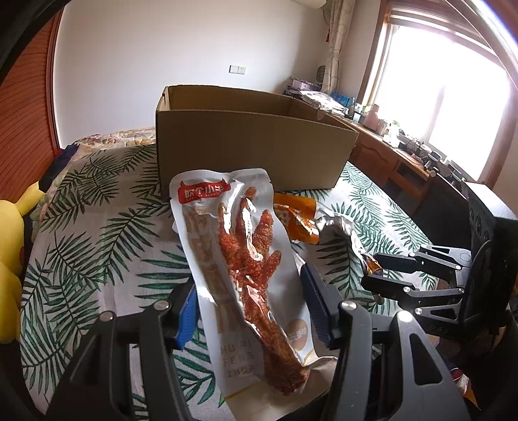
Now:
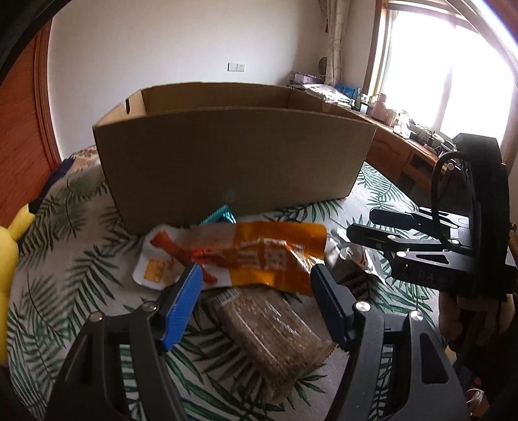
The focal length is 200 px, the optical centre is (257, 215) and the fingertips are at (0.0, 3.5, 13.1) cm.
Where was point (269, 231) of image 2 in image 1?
[276, 199]
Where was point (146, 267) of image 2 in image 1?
[184, 222]
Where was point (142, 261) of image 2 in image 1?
[179, 218]
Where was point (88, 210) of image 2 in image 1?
[118, 182]
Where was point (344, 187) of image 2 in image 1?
[330, 180]
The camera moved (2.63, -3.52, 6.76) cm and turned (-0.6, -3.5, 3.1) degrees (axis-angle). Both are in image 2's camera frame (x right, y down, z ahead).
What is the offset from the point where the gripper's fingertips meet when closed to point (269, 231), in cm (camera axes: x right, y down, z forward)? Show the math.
In image 1: (276, 199)
Lens distortion: small
With the camera's turn undone = (276, 199) rotated by (0.6, 3.5, -3.1) degrees = (287, 195)
Parallax in y = 195 - 231 = -36 px
Pixels from centre = 195 - 215 = -20 px
Depth = (focal length * move down - pixels from centre * move ahead) / parallax = (200 * (-3.52) - (-20) * 6.76) / (-36) = (-704 - (-135.2)) / (-36) = -568.8 / (-36) = 15.8 cm
Right of the camera = (x - centre x) * depth / focal length = (269 - 257) * 15.8 / 200 = 0.9 cm
Down from the camera = (y - centre y) * depth / focal length = (231 - 215) * 15.8 / 200 = 1.3 cm
From the fingertips = (right, down, depth) - fingertips = (0.9, 1.3, 15.8) - (0.0, 3.5, 13.1) = (0.9, -2.2, 2.7) cm
Between the fingers? no
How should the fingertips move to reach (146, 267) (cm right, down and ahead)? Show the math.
In image 1: (184, 222)
Lens distortion: too large to triangulate
Depth ~ 15.0 cm
Right of the camera ~ -9.7 cm
Down from the camera ~ 4.5 cm
From the fingertips = (right, down, depth) - fingertips = (-9.7, 4.5, 15.0) - (0.0, 3.5, 13.1) = (-9.7, 1.0, 1.9) cm
Between the fingers? no
